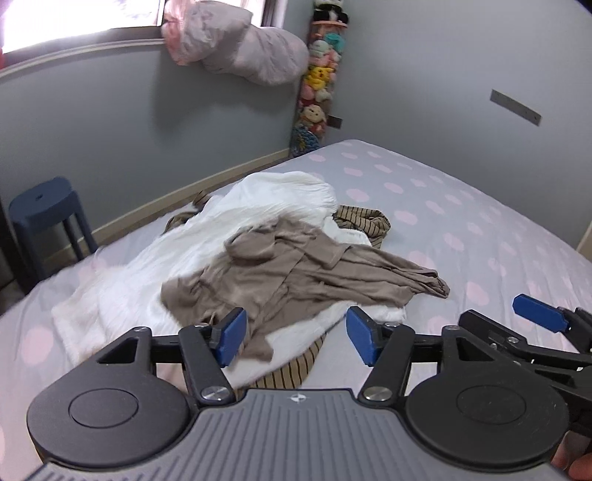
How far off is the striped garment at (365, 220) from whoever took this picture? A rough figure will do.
591 millimeters.

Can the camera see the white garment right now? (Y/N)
Y.

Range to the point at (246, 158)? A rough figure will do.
1721 millimeters.

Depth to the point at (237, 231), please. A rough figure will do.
381 millimeters.

